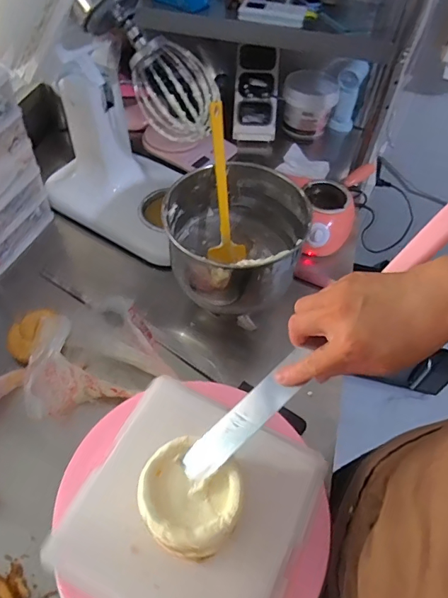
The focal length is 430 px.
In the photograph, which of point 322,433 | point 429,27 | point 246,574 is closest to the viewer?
point 246,574

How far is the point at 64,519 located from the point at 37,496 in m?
0.248

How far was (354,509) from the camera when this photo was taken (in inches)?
18.38

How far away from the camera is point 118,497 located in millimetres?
455

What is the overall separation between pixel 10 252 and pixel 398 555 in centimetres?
79.3

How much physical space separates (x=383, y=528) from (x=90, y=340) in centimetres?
48.8

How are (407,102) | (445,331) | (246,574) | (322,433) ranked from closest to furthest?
(445,331), (246,574), (322,433), (407,102)

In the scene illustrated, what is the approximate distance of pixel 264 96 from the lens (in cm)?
101.9

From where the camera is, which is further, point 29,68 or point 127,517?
point 29,68

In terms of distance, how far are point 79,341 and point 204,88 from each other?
1.494ft

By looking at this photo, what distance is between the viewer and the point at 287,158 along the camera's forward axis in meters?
1.006

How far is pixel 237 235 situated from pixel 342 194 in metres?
0.235

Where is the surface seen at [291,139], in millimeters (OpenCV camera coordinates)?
(172, -409, 1102)

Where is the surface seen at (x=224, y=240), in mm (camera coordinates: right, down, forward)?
(1, -100, 735)

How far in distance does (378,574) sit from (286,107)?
97.4 cm

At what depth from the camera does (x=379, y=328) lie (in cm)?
33.5

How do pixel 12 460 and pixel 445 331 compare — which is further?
pixel 12 460

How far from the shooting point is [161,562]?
1.406ft

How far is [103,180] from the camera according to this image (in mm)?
859

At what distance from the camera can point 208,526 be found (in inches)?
15.12

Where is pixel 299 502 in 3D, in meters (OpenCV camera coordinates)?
(0.081, 0.219, 0.471)

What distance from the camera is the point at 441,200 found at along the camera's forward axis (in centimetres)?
124.0

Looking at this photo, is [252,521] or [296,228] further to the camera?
[296,228]
